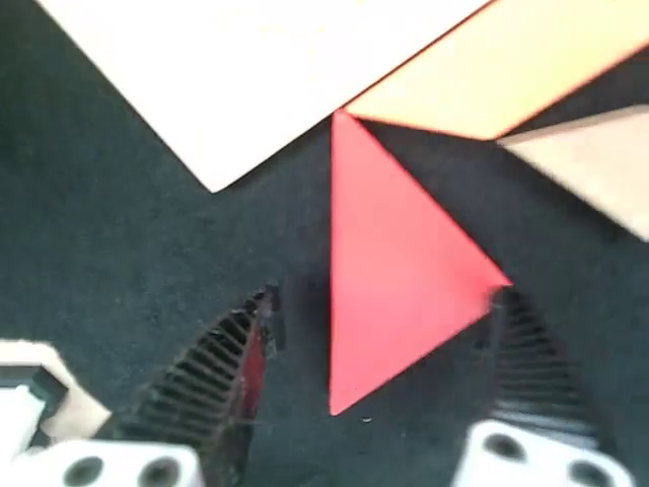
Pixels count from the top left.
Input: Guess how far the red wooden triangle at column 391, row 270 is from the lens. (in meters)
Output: The red wooden triangle at column 391, row 270 is at a depth of 0.126 meters.
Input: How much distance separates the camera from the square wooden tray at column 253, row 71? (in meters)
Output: Along the camera's viewing axis, the square wooden tray at column 253, row 71 is 0.104 meters out.
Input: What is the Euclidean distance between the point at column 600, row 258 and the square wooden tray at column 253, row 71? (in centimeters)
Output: A straight line from the point at column 600, row 258 to the square wooden tray at column 253, row 71 would be 10.5 centimeters long.
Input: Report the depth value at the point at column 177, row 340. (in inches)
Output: The camera sees the point at column 177, row 340 at a depth of 5.4 inches.
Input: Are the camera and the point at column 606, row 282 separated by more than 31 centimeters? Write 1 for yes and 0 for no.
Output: 0
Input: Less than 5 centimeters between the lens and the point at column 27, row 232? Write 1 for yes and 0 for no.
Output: 0
